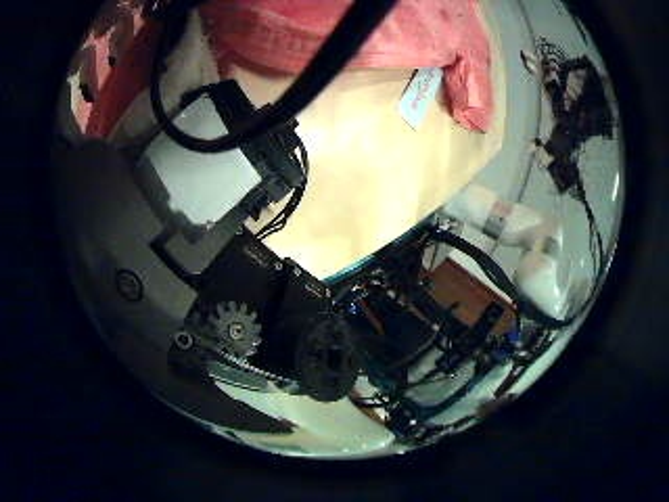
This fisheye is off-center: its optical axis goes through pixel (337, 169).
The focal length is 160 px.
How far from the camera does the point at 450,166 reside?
0.735ft

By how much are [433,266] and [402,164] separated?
1.435 meters

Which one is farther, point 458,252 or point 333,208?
point 458,252

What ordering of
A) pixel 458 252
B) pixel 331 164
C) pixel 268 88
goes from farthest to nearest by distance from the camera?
1. pixel 458 252
2. pixel 331 164
3. pixel 268 88

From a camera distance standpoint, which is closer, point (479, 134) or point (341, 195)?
point (341, 195)

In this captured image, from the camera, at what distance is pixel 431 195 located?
0.223 metres

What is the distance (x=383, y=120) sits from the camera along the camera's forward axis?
13.7cm

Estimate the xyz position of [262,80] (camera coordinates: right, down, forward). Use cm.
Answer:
(-4.7, -5.6, 8.6)

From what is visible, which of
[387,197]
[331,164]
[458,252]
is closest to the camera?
[331,164]

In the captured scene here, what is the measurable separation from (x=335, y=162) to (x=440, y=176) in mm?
183

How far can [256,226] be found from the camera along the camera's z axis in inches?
4.56

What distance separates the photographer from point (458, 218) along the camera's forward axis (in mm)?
305

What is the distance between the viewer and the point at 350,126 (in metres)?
0.124

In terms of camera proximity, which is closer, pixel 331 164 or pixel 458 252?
pixel 331 164

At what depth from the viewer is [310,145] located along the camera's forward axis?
115 millimetres

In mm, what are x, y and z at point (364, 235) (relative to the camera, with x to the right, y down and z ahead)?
(33, 79, 179)

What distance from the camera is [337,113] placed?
116mm

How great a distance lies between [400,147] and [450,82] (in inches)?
4.25

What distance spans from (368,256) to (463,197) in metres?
0.245

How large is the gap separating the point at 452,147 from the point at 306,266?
10.30 inches

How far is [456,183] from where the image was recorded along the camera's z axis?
0.259 metres

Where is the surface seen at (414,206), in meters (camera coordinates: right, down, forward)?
(0.111, 0.052, 0.208)

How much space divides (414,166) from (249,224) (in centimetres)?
18.3
